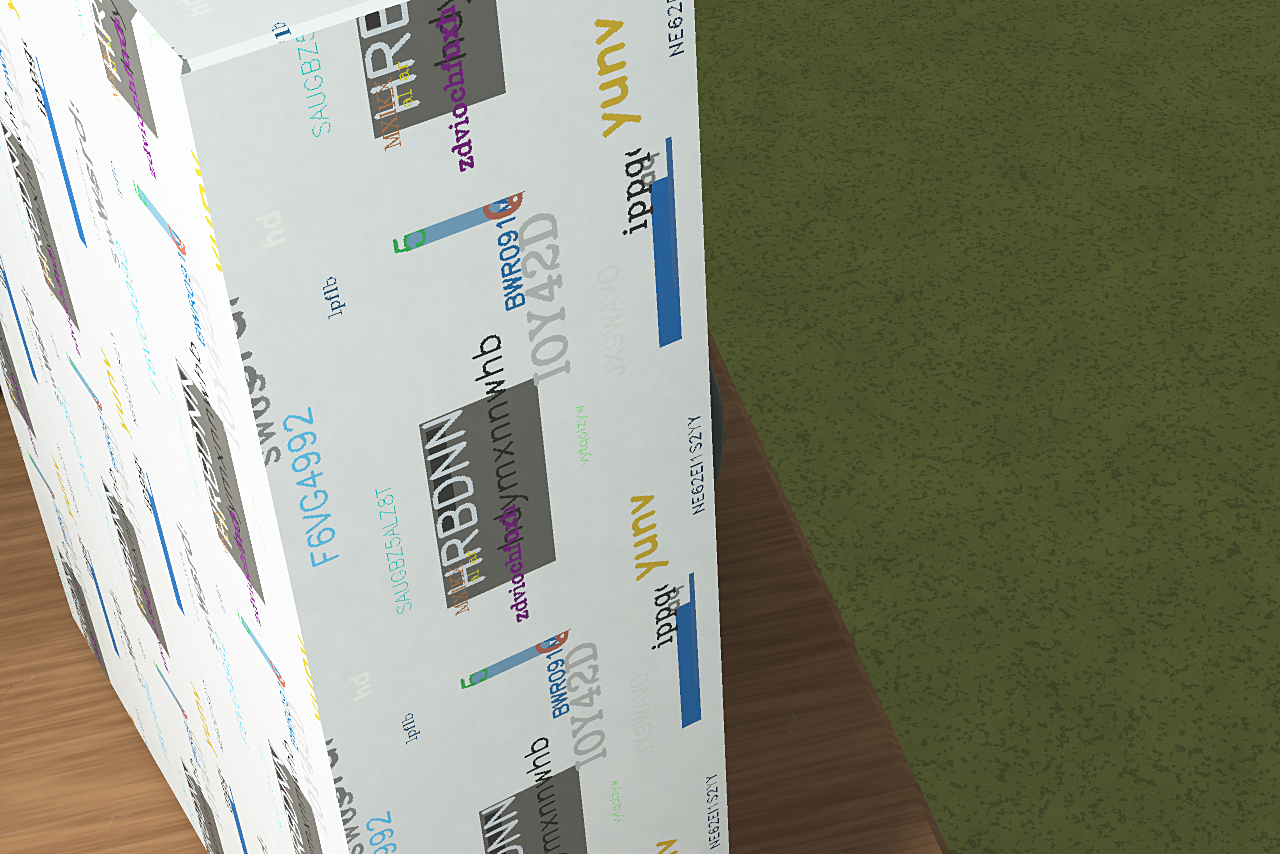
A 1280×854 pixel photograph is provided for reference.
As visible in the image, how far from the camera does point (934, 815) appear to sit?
1544 mm

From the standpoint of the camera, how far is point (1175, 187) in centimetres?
213.5

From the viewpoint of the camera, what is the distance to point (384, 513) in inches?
9.19

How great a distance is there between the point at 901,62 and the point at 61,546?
202.9cm

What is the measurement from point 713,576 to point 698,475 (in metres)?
0.018

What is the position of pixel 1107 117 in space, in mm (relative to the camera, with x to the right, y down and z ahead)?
(486, -322, 2240)

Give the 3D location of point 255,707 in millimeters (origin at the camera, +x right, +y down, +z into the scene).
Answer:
(-50, 37, 281)

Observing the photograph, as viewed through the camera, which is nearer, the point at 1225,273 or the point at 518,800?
the point at 518,800

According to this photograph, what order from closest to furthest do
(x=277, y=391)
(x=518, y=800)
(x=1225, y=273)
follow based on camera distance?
1. (x=277, y=391)
2. (x=518, y=800)
3. (x=1225, y=273)

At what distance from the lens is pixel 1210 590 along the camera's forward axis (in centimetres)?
170.3

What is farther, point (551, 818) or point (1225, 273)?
point (1225, 273)

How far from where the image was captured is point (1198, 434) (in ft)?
6.061

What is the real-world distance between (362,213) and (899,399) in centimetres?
171.4

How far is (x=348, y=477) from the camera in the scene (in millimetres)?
228

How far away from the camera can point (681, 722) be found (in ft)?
0.924

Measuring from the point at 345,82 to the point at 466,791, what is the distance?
0.101 meters

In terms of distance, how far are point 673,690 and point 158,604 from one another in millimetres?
88

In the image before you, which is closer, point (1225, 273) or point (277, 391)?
point (277, 391)

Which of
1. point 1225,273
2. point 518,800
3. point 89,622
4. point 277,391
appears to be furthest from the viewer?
point 1225,273

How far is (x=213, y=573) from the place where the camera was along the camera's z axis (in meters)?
0.271

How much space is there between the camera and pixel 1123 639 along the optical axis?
1.667m

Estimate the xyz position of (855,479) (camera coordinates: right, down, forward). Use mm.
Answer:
(183, 45, 1826)
